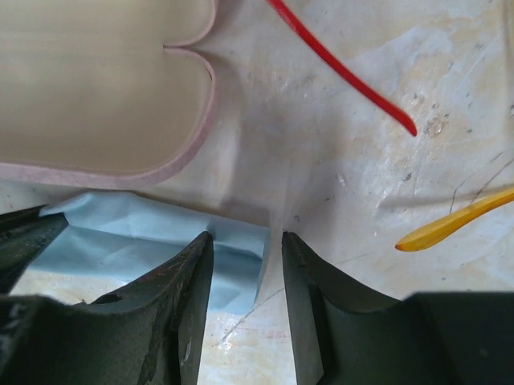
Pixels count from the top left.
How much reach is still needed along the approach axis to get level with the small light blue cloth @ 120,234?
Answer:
roughly 0.010m
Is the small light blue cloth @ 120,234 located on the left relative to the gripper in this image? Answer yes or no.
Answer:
yes
